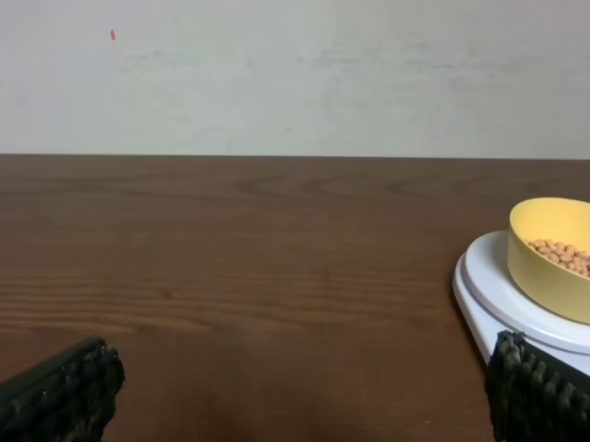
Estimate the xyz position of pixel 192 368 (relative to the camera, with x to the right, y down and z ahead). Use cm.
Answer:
(-7.1, 10.3, 28.0)

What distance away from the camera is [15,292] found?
0.343 meters

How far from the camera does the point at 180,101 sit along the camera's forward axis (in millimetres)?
565

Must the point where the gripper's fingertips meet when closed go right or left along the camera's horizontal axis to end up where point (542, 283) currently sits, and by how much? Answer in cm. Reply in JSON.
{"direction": "right", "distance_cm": 17.0}

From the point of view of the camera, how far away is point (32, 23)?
1.667ft

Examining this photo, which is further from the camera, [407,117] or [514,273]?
[407,117]

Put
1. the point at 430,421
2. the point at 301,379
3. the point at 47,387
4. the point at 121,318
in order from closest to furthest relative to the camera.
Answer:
1. the point at 47,387
2. the point at 430,421
3. the point at 301,379
4. the point at 121,318

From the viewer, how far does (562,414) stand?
2.84 inches

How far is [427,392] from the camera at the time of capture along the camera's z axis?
10.52 inches

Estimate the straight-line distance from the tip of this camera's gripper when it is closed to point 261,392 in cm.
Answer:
19.0

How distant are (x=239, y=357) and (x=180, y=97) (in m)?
0.403

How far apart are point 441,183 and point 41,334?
47.7 centimetres

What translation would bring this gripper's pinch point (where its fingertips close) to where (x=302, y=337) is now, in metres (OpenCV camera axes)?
(0.004, 0.055, 0.211)

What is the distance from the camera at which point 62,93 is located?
553 mm

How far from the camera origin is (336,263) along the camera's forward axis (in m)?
0.385

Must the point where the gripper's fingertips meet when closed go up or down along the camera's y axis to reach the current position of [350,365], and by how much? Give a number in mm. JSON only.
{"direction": "down", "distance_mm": 70}

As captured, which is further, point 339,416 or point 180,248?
point 180,248

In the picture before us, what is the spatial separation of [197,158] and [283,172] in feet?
0.432

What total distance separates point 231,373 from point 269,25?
1.427 feet

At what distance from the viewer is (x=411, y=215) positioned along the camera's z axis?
46.4 cm

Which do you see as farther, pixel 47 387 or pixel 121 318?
pixel 121 318

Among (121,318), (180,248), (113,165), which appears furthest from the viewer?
(113,165)

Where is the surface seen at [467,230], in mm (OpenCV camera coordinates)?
(194, 10, 440)

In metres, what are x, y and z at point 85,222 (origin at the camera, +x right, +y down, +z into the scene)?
(-0.226, 0.002, 0.436)

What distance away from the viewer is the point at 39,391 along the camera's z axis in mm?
73

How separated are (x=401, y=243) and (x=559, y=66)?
39.8 centimetres
